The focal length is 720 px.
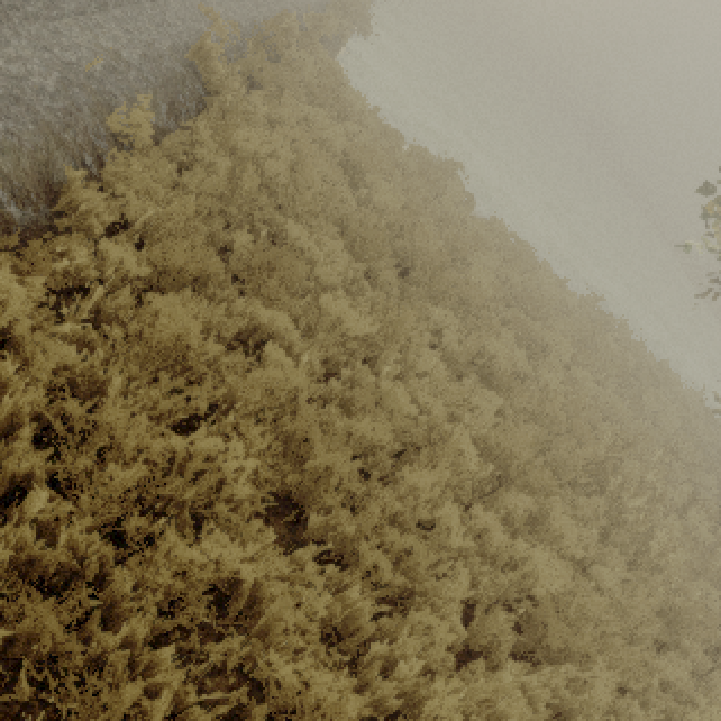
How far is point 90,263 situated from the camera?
6.25m

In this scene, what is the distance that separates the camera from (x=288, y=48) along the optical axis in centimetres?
1498

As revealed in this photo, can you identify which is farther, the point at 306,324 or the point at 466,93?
the point at 466,93

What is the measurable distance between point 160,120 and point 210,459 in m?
5.17

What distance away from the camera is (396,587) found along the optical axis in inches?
234

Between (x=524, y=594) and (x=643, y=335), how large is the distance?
18.2 m

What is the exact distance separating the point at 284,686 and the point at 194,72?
27.9 feet

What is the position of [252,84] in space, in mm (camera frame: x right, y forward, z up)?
(-1582, 12588, 4268)

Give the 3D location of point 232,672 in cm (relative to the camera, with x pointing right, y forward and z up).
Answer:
(-81, 455, -202)

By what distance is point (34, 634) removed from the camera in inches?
148

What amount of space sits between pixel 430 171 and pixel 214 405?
428 inches

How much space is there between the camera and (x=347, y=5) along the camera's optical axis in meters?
21.4

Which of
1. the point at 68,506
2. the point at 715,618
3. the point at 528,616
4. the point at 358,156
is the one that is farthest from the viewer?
the point at 358,156

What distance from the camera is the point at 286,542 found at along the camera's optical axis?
5.72 metres

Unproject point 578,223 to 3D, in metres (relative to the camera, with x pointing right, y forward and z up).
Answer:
(9.89, 32.26, 5.98)

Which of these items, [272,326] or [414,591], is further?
[272,326]

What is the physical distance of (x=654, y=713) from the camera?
22.5 ft

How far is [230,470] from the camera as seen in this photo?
508cm

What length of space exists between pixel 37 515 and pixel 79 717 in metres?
1.14

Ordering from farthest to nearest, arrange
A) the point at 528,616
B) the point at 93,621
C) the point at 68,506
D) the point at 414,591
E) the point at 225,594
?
the point at 528,616
the point at 414,591
the point at 225,594
the point at 68,506
the point at 93,621

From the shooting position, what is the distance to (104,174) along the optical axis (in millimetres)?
7636
